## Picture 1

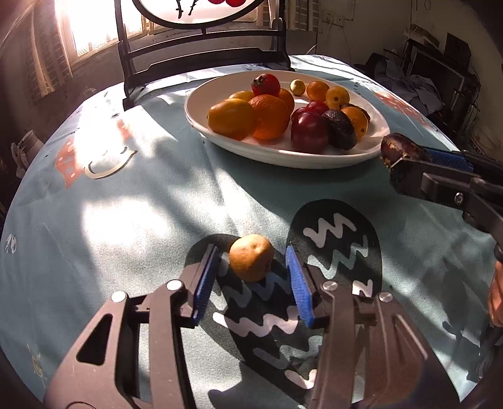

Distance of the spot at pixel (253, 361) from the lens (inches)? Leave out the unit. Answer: 3.3
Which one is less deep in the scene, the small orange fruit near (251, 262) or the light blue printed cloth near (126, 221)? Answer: small orange fruit
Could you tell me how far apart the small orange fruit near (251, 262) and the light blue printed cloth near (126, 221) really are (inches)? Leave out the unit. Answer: 4.4
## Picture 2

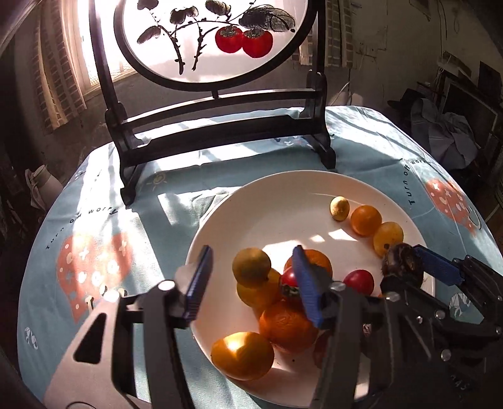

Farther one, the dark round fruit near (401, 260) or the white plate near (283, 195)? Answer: white plate
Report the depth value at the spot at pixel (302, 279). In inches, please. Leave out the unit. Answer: 3.8
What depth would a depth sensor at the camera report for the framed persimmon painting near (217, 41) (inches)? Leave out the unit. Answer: 7.8
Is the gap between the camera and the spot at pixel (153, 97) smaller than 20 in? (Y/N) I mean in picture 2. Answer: N
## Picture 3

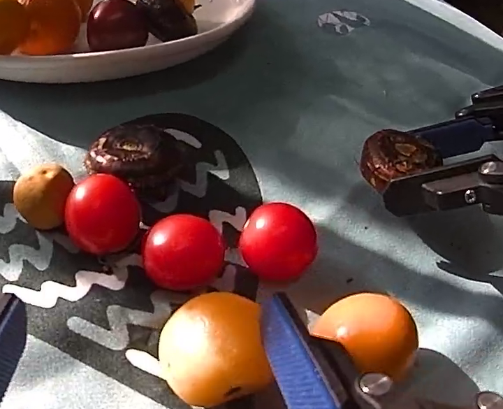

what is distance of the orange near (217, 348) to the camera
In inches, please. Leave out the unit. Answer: 4.8
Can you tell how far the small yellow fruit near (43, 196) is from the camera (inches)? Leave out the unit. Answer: 6.2
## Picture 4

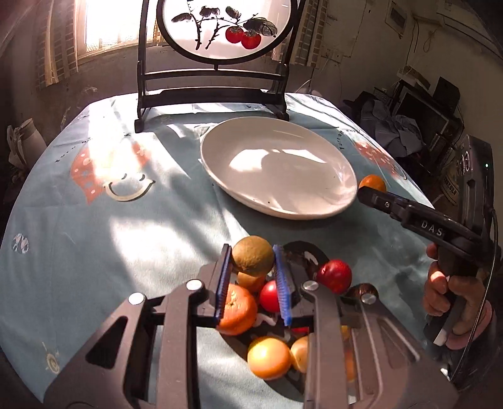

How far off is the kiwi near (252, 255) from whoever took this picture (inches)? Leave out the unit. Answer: 4.0
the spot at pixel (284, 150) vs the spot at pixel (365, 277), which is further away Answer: spot at pixel (284, 150)
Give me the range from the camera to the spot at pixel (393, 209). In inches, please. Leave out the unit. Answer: 5.6
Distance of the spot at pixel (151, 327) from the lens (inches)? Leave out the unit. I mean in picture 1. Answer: 1.9
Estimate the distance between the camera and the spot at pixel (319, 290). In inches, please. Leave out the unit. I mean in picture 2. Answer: 2.9
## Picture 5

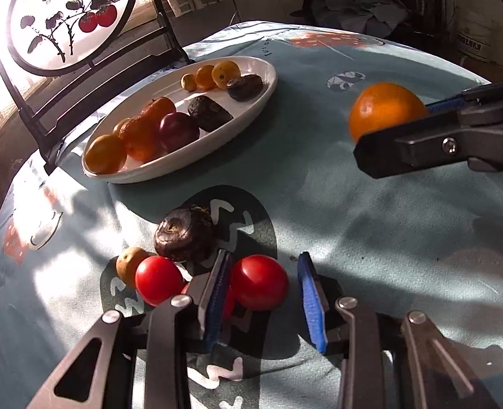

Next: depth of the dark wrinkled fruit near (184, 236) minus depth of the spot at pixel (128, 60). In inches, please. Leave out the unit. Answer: -25.4
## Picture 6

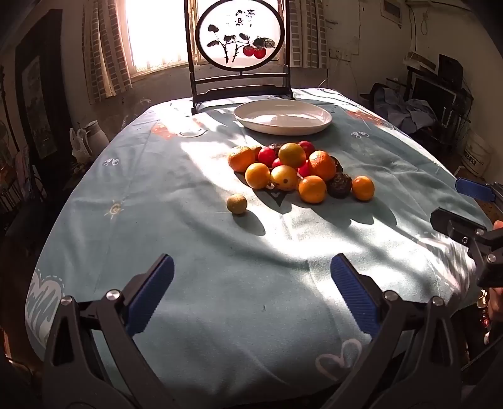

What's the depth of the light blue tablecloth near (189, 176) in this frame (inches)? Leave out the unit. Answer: 12.4
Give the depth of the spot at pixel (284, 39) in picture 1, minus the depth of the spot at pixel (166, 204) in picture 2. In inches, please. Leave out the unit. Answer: 2.7
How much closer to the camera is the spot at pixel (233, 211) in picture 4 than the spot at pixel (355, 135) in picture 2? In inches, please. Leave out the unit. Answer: 4.8
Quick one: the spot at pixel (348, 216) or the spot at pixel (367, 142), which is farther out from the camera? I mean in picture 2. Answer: spot at pixel (367, 142)
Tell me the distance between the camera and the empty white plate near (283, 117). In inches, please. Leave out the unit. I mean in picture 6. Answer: 19.5
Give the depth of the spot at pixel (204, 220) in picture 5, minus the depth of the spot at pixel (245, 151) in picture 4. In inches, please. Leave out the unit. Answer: -7.0
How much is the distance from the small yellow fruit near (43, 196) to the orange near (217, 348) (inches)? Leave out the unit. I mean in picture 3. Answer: 3.7
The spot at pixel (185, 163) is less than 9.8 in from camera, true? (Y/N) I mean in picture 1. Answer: Y
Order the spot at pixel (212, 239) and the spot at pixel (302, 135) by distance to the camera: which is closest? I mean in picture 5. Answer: spot at pixel (212, 239)
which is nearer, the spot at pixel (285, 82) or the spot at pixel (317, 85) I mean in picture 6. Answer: spot at pixel (285, 82)
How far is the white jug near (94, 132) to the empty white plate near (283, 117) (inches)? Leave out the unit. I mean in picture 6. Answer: 38.9
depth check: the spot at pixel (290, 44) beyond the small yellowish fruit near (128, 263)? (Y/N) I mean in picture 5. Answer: Y
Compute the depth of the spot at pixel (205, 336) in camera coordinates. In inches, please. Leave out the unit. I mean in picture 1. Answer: 3.6
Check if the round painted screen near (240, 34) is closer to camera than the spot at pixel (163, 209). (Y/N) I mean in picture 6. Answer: N
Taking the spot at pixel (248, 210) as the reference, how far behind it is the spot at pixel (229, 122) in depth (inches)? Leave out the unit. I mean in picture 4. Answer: 3.5
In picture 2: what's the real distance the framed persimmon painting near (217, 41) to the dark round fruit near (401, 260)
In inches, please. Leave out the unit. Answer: 12.6
